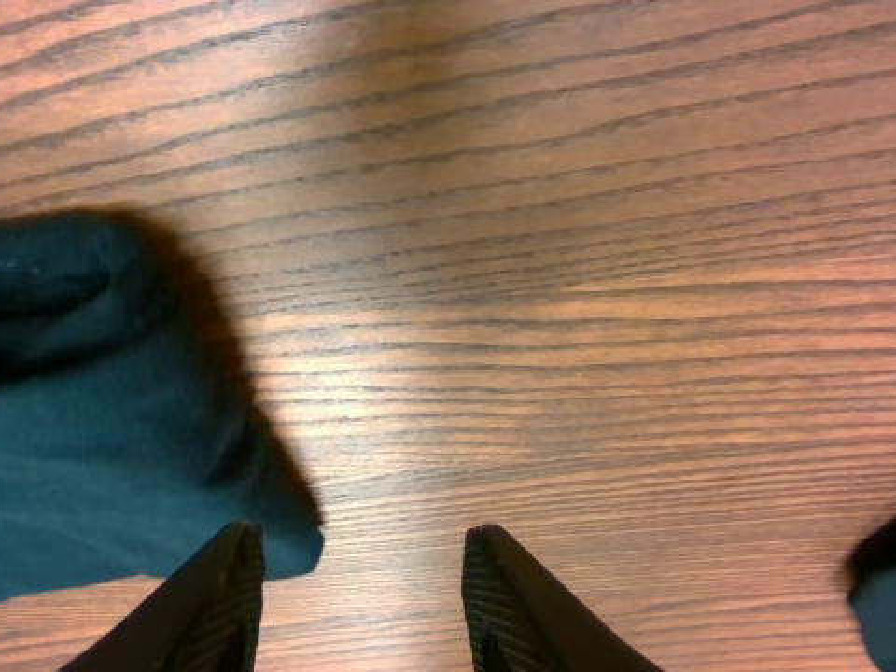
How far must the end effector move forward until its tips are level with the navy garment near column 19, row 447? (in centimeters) 8.6 centimeters
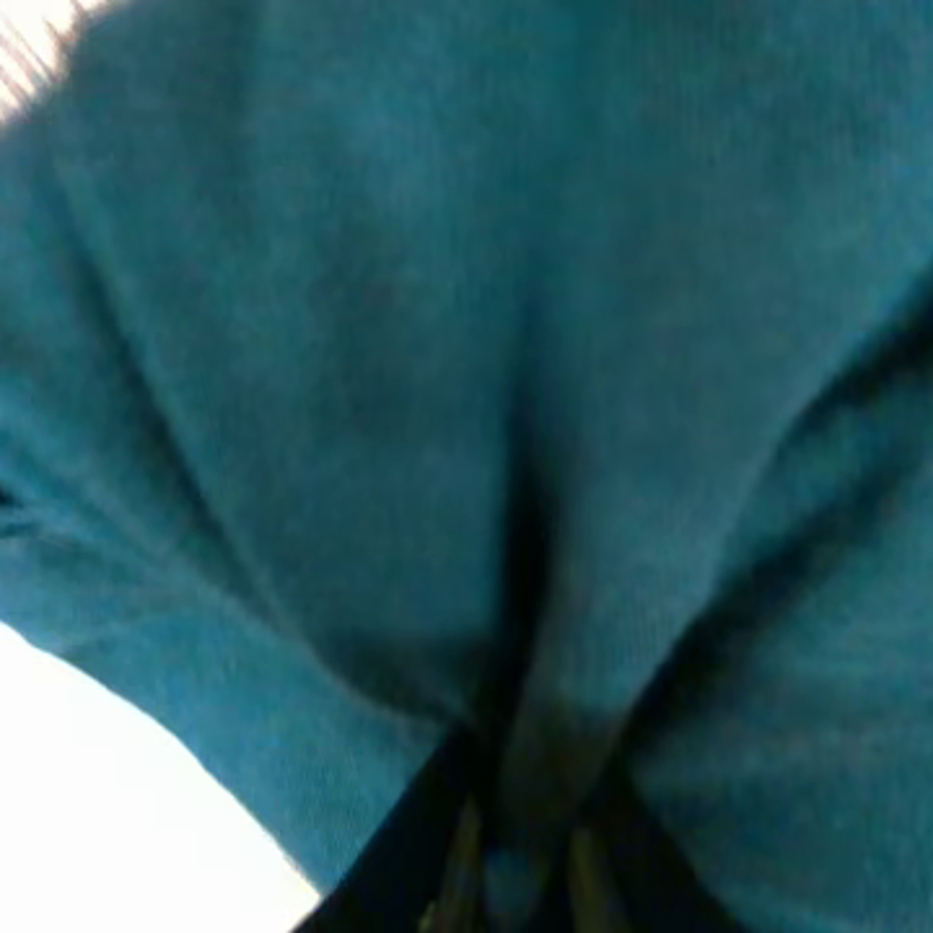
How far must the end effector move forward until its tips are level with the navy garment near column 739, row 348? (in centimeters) 0.6 centimeters
